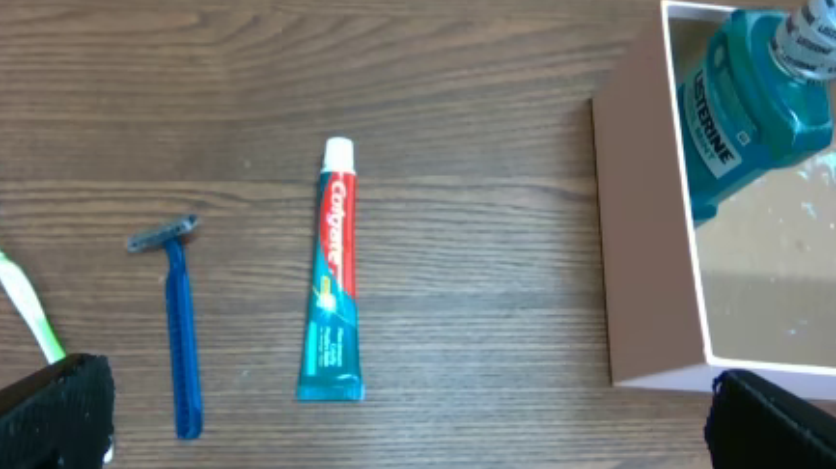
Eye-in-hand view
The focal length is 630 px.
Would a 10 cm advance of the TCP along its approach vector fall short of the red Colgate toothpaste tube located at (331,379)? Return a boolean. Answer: True
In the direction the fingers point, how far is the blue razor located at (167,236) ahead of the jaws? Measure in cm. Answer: 22.5 cm.
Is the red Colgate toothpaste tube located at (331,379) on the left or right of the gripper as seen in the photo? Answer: Left.
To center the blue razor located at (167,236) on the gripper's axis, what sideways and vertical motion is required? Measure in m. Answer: 0.134 m left, 0.114 m down.
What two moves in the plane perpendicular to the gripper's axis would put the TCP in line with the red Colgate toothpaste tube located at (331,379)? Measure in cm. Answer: 3.9 cm left, 16.8 cm down.
